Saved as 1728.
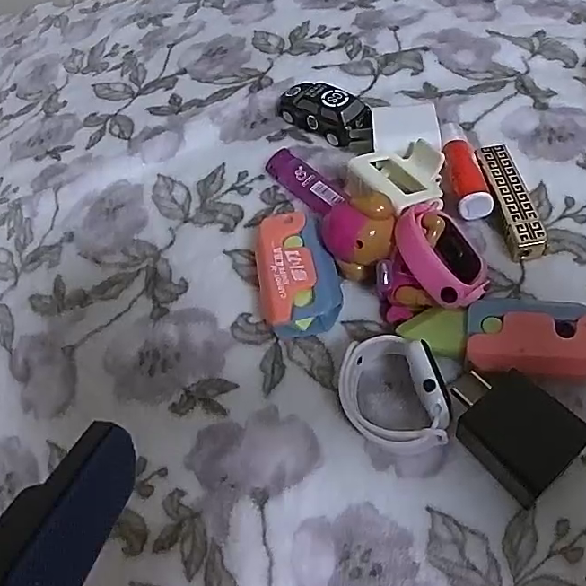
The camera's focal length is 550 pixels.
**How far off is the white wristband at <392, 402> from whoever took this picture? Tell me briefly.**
It's roughly 26.6 cm from the lens.

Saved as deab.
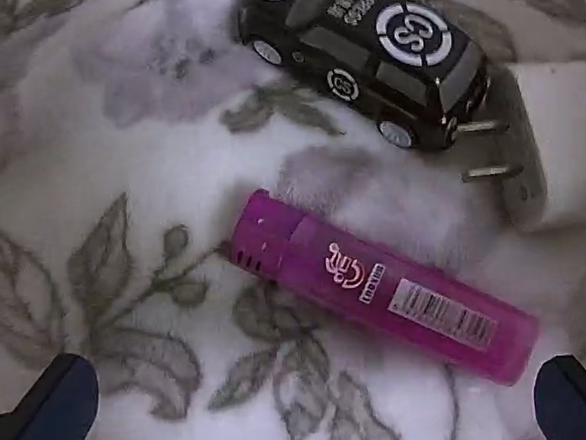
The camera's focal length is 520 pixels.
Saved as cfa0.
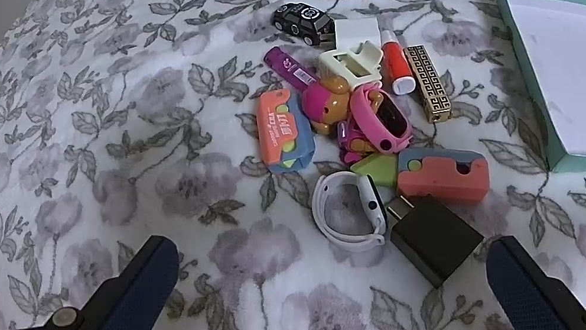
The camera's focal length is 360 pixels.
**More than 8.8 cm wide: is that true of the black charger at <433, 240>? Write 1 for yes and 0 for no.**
0

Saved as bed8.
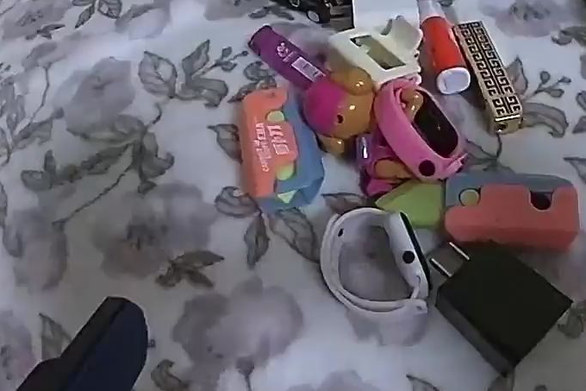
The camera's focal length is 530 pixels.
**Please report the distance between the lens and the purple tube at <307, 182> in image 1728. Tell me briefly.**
The camera is 33.9 cm from the purple tube at <307, 182> in image 1728.

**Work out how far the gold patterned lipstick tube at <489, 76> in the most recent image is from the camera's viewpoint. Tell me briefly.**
It's roughly 31.0 cm from the lens.

